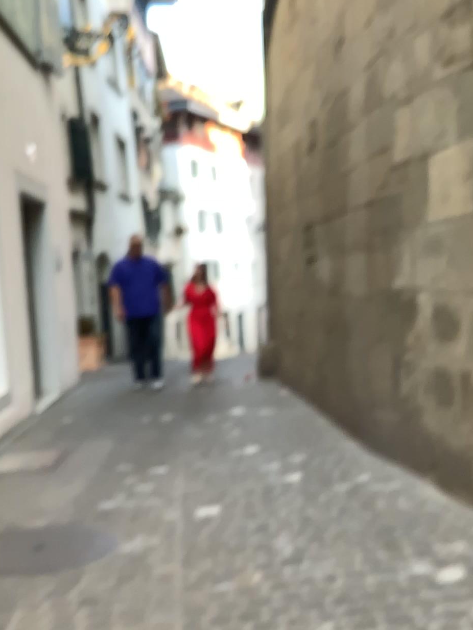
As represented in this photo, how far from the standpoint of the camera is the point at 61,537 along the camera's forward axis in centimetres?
391

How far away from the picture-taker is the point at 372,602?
9.43ft

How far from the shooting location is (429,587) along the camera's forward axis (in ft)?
9.68

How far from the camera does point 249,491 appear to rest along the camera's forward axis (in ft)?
14.9

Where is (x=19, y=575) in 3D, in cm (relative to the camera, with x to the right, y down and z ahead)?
(-90, 108, 343)

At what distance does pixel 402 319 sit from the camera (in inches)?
181

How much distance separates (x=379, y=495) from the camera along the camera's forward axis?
4.16 meters

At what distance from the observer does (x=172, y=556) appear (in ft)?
11.7

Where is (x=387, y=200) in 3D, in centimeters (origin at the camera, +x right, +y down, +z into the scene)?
(88, -67, 482)

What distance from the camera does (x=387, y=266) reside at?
4814 mm

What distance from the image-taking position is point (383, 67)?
4.88 m

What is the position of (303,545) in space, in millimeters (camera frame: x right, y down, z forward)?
(289, 998, 3549)
